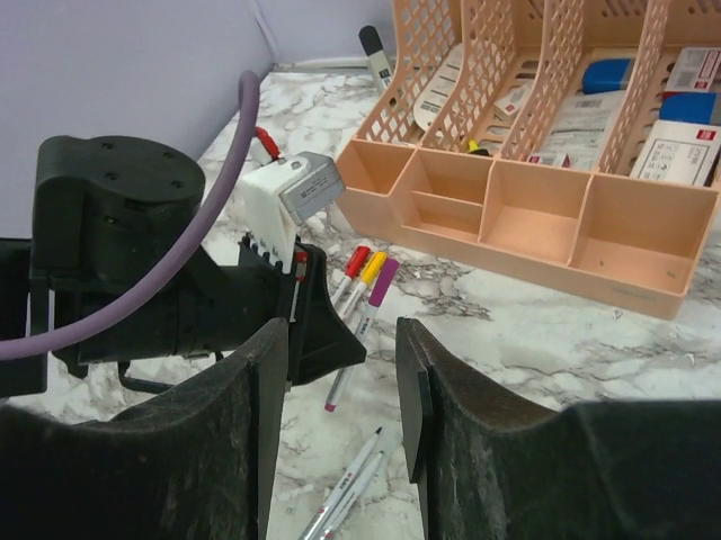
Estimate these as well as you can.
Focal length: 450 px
Query: If the white pen at (346, 480) were slid to the yellow pen at (349, 306), which way would it move in the image, down or up?
Result: Up.
Query: Can you tell me whether moving the gripper 8 cm forward would leave its fingertips short of the yellow pen at (349, 306)?
Result: Yes.
